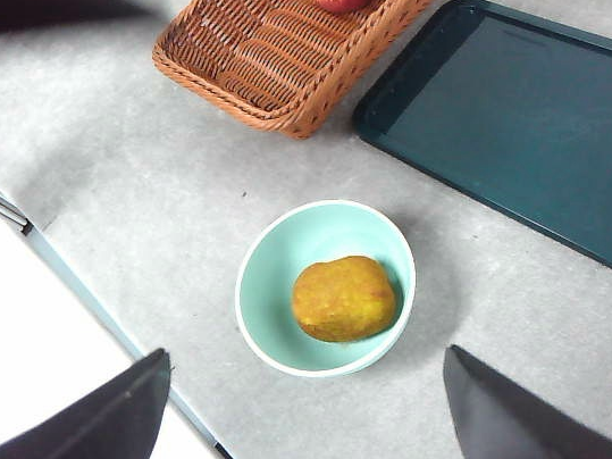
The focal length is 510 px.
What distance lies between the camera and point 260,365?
375mm

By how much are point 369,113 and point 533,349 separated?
229 millimetres

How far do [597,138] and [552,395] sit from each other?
0.183 metres

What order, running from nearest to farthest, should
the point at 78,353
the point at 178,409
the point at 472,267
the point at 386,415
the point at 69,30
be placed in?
the point at 386,415, the point at 472,267, the point at 178,409, the point at 78,353, the point at 69,30

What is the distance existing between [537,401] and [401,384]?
25.6 centimetres

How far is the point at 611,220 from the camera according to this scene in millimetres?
334

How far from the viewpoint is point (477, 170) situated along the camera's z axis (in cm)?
38.2

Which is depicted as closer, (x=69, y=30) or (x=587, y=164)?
(x=587, y=164)

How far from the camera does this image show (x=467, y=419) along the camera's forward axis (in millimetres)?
106

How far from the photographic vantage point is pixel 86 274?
46.8cm

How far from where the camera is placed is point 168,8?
612 mm

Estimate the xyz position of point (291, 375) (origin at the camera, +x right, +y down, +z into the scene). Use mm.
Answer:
(-11, 105, 364)

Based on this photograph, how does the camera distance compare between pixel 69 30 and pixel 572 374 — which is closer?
pixel 572 374

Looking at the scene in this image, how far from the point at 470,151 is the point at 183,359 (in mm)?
273

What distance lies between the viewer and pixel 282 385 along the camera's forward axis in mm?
363

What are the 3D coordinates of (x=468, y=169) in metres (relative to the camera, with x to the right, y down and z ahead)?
(0.121, -0.045, 0.385)

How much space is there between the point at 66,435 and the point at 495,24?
1.496 ft

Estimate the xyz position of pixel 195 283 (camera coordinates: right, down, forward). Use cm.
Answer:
(-9.2, 4.5, 42.5)

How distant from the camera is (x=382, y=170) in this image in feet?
1.363

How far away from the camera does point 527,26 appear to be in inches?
16.72

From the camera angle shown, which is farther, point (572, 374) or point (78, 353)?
point (78, 353)

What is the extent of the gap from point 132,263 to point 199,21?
9.51 inches

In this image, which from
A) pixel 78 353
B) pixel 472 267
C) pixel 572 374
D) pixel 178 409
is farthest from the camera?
pixel 78 353
